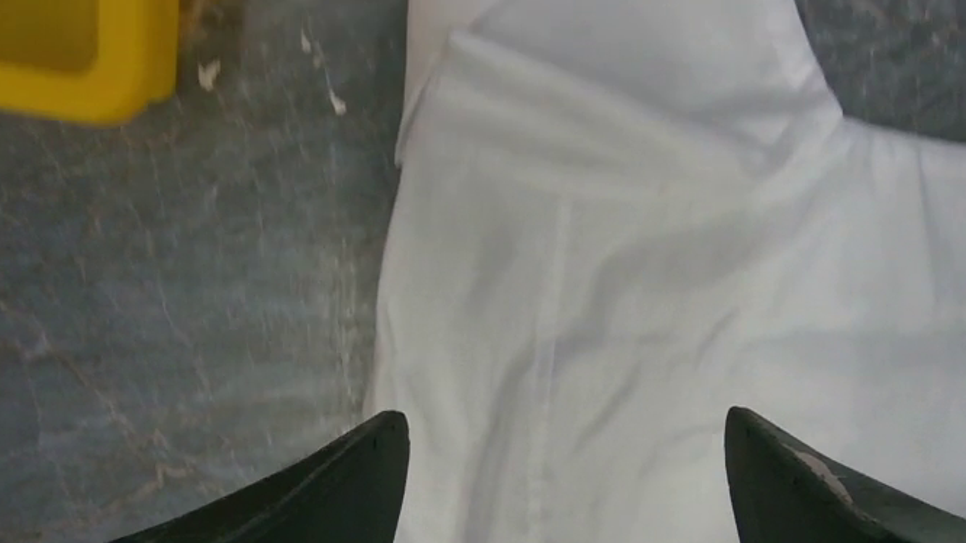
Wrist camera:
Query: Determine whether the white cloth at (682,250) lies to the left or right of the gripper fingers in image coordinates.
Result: right
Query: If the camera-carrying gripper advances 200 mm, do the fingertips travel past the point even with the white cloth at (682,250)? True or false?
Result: True.
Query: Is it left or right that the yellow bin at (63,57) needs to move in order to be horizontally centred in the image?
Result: right
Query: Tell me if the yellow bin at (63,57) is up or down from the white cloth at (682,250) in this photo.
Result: up
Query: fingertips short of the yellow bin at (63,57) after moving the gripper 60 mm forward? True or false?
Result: True.
